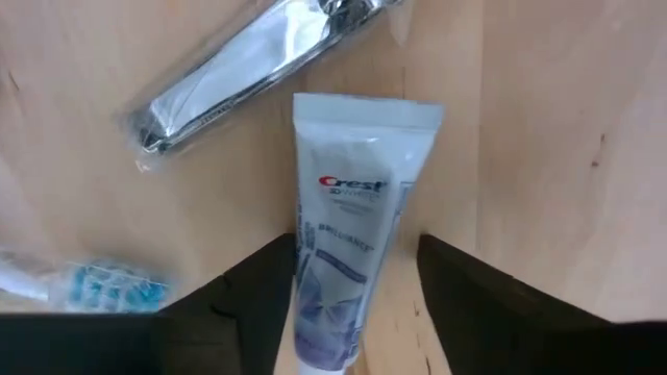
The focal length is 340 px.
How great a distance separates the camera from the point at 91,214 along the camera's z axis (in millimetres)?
106

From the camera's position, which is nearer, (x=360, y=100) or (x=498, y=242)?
(x=360, y=100)

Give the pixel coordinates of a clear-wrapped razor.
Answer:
(250,68)

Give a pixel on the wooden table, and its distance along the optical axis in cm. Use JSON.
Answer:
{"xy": [542, 124], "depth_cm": 9.2}

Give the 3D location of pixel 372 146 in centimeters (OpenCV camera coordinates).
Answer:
(0.9, -0.9, 7.2)

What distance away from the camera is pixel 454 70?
0.284 feet

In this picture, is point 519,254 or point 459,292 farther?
point 519,254

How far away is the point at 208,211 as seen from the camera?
105 mm

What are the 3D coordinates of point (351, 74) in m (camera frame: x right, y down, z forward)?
(0.006, -0.030, 0.087)

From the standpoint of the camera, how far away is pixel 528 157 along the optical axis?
0.096m

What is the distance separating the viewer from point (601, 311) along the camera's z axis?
0.120m

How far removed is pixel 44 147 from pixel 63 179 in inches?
0.41

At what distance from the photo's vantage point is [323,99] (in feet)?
0.237

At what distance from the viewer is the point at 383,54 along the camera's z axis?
0.085m

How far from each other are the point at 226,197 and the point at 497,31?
86 mm

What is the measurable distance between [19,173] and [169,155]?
4.8 cm

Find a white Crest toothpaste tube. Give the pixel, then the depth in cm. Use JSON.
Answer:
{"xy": [359, 229], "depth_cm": 8.2}

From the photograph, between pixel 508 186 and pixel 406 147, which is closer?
pixel 406 147

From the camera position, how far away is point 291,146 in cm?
9.5

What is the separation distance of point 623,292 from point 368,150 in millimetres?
112
